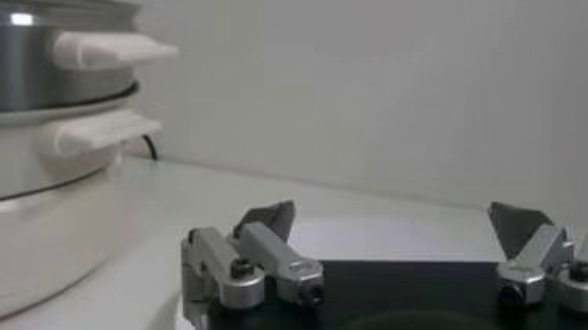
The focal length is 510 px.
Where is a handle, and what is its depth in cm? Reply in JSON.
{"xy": [85, 50], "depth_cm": 33.5}
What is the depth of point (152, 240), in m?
0.490
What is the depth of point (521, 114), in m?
0.646
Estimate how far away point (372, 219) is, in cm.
53.6
